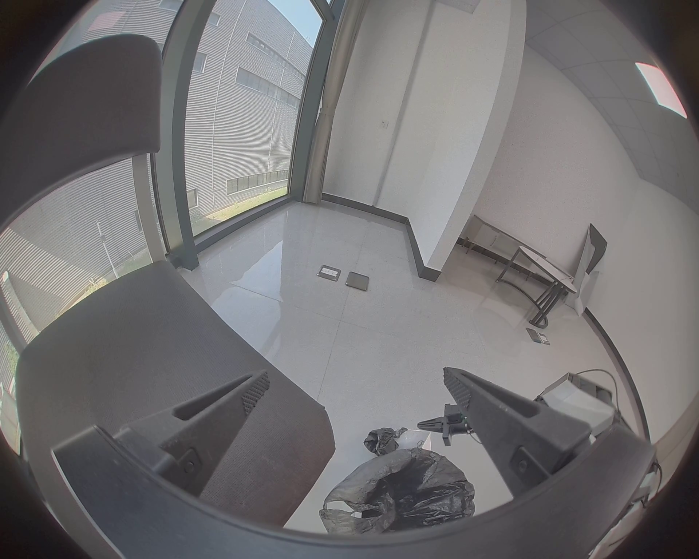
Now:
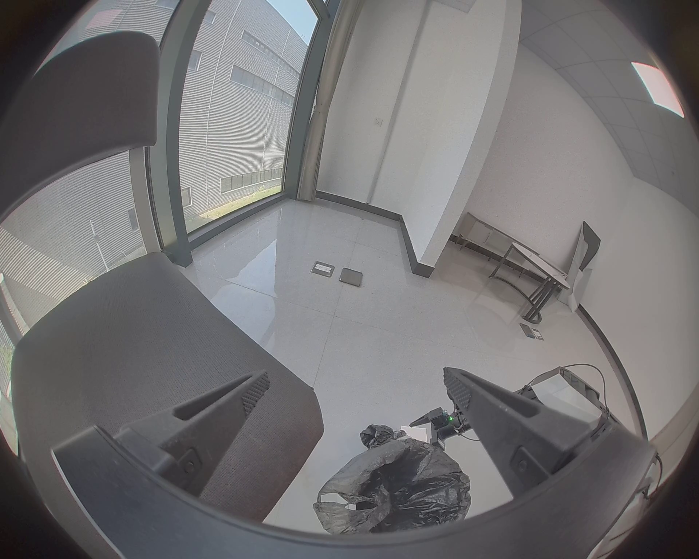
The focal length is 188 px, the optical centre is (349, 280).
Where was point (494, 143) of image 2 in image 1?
[501, 145]
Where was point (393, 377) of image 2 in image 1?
[399, 383]
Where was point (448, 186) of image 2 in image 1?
[455, 190]
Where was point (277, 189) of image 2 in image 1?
[284, 191]
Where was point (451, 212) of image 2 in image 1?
[459, 216]
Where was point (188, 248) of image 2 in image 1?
[194, 251]
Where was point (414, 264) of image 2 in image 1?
[420, 267]
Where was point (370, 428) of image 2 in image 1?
[372, 434]
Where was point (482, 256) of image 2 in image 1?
[489, 259]
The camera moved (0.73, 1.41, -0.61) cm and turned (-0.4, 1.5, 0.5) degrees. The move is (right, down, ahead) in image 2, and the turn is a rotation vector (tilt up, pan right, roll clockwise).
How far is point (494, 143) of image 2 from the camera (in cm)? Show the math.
Match in image 1: (501, 145)
Lens distortion: too large to triangulate
Estimated depth: about 150.5 cm
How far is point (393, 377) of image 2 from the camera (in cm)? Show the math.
Match in image 1: (399, 383)
Lens distortion: too large to triangulate
Estimated depth: about 63.9 cm
